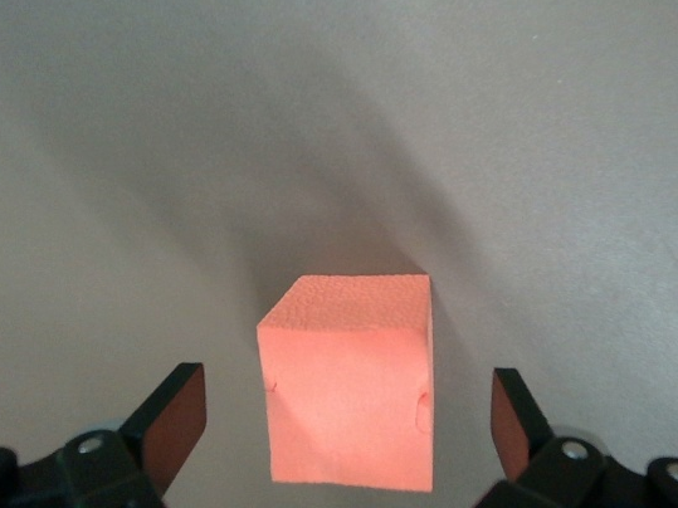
the orange block at <349, 389> offset above or below gripper aim (wrist camera) (meters; count down as positive): -0.005
